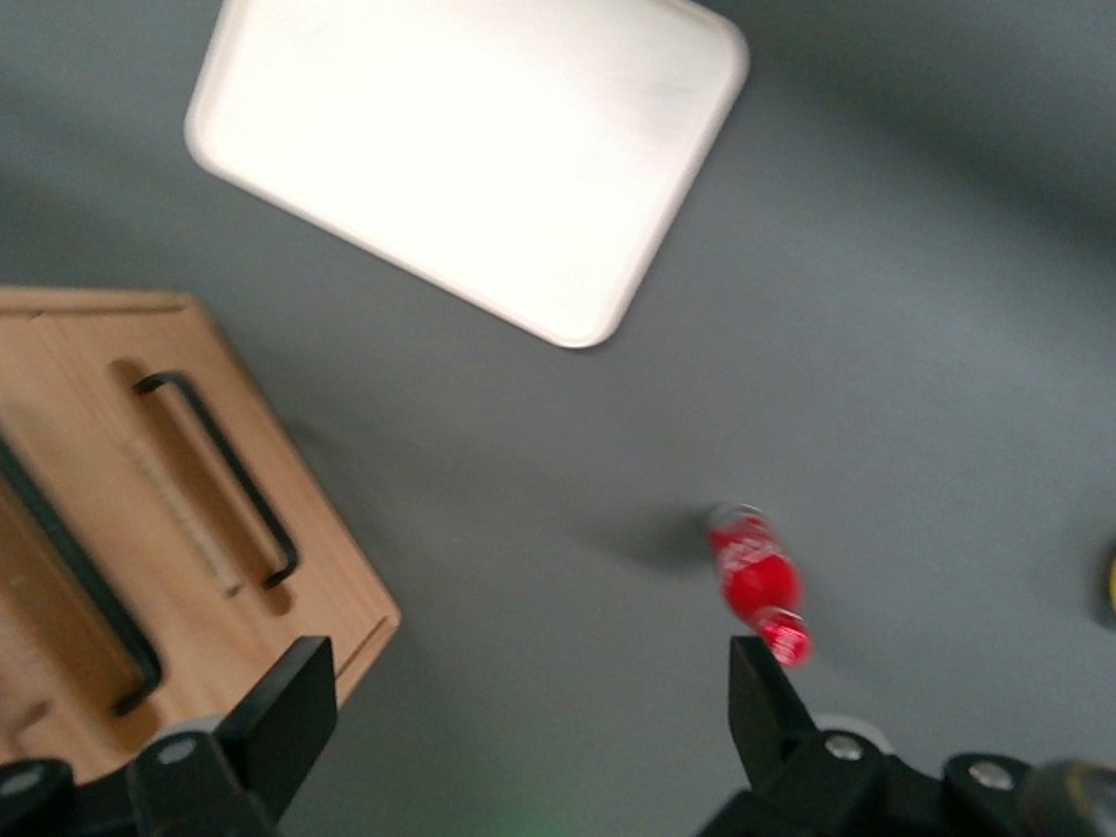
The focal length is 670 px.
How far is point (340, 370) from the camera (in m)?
0.578
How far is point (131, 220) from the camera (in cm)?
56.9
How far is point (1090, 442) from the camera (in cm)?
53.2
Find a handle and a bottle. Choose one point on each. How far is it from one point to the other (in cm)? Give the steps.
Handle: at (176, 379), depth ≈ 46.2 cm
Bottle: at (761, 588), depth ≈ 43.7 cm
Difference across the image ≈ 42.0 cm
Depth difference = 46.2 - 43.7 = 2.5 cm
Straight-line distance = √(difference across the image² + depth difference²) = √(42.0² + 2.5²) = 42.1 cm
